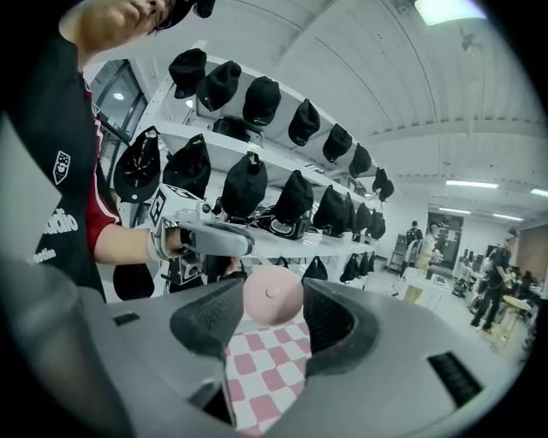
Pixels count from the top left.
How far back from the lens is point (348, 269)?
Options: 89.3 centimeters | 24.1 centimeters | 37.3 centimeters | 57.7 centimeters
89.3 centimeters

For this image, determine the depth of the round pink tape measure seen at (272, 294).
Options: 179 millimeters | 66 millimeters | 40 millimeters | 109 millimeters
109 millimeters

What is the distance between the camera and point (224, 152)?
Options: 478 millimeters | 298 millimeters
478 millimeters

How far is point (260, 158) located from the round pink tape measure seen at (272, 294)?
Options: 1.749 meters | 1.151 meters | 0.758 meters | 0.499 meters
0.499 meters

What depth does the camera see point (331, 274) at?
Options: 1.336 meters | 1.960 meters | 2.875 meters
1.336 meters

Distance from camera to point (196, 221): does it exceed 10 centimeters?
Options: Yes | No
Yes

